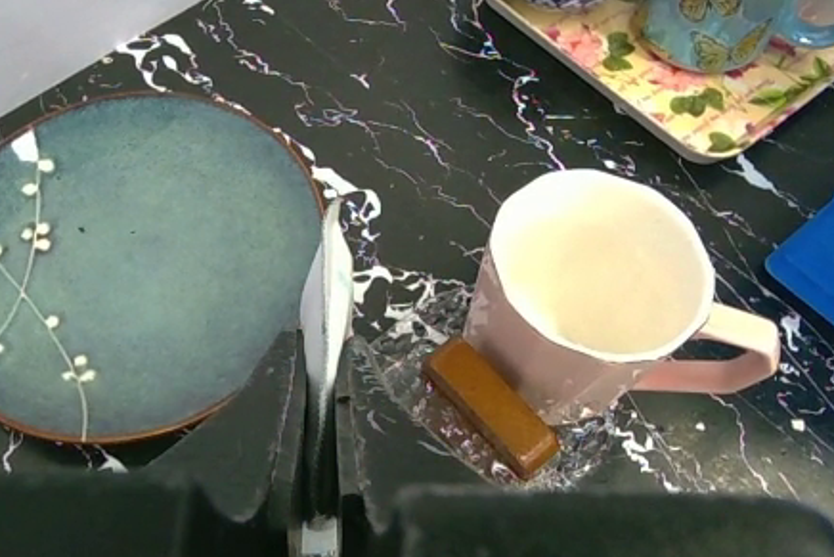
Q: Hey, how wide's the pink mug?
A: 9.0 cm
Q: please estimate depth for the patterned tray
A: 46.2 cm
